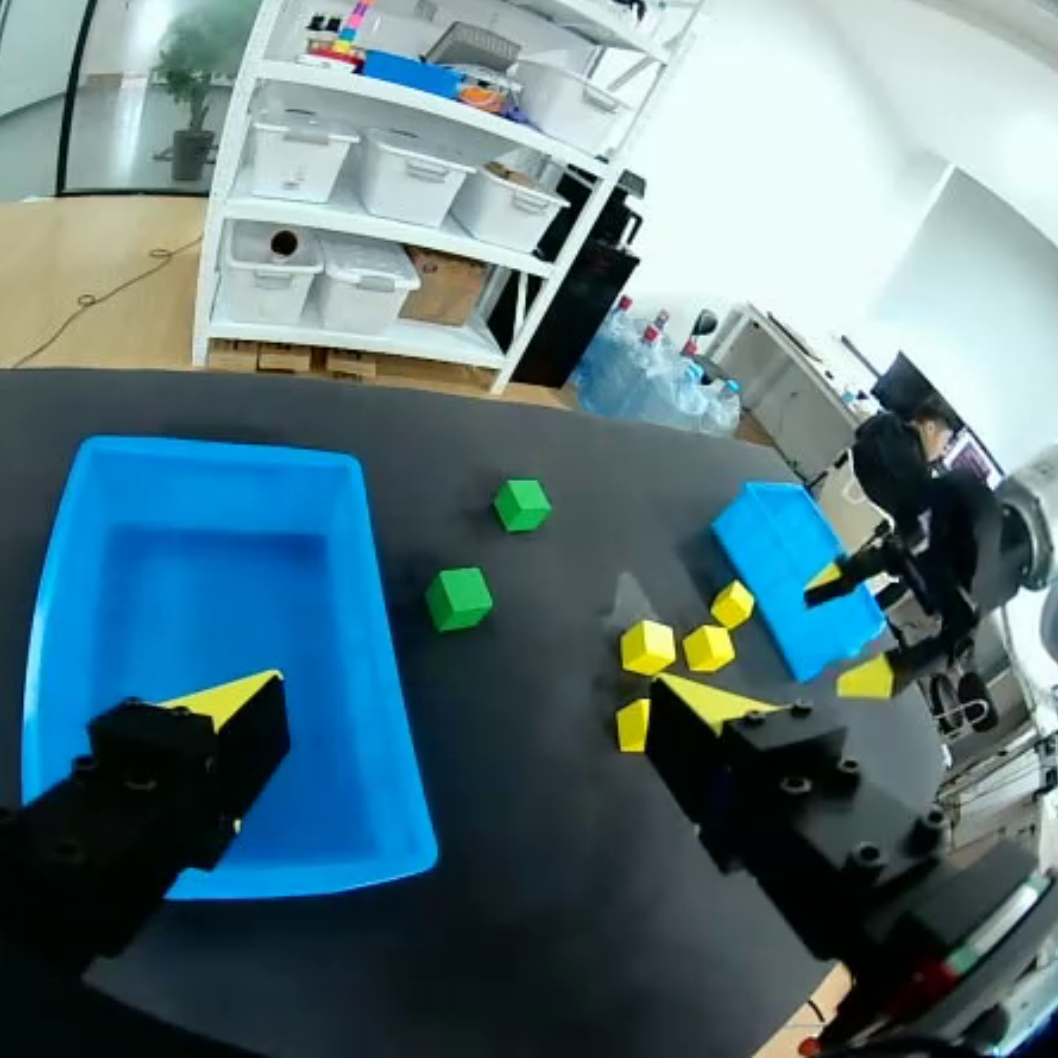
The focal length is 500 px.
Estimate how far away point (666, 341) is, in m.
2.046
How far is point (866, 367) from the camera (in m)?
2.673
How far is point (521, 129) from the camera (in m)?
1.144
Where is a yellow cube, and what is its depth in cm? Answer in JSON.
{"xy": [650, 640], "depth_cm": 34.5}
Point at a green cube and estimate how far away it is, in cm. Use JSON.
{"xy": [460, 600], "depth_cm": 31.2}
